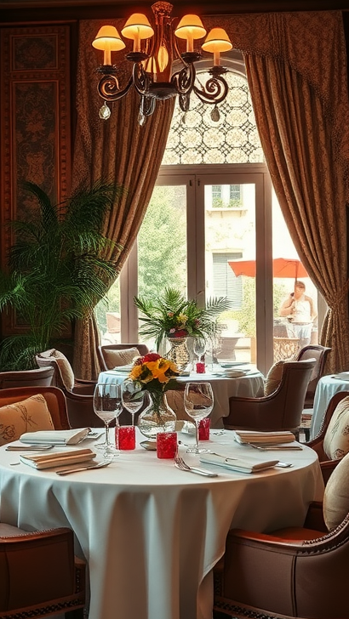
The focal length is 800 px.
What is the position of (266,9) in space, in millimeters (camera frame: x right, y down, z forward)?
(876, -2847, 7586)

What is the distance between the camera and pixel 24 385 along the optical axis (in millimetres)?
4649

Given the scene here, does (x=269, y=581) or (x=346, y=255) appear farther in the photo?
(x=346, y=255)

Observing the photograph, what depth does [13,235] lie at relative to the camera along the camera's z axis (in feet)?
25.2

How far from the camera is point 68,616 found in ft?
9.13

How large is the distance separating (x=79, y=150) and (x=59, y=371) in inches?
110

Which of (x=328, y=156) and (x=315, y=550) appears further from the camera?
(x=328, y=156)

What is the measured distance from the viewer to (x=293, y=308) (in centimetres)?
796

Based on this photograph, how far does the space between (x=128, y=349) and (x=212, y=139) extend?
241cm

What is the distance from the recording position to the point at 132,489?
2.67m

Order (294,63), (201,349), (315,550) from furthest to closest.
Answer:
(294,63)
(201,349)
(315,550)

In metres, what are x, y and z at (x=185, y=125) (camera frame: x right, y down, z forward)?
(0.11, -1.85, 8.04)

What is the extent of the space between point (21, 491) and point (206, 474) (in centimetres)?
66

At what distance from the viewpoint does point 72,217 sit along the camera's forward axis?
285 inches

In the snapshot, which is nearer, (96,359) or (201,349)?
(201,349)

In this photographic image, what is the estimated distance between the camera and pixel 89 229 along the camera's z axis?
23.8 feet

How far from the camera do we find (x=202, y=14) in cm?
758

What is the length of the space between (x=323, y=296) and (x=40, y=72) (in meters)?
3.47

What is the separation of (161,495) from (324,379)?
3231mm

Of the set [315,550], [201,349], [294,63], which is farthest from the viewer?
[294,63]

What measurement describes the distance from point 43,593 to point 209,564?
0.56 m

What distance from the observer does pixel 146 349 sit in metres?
7.21

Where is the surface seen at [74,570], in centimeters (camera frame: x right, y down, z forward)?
(-34, 89, 273)
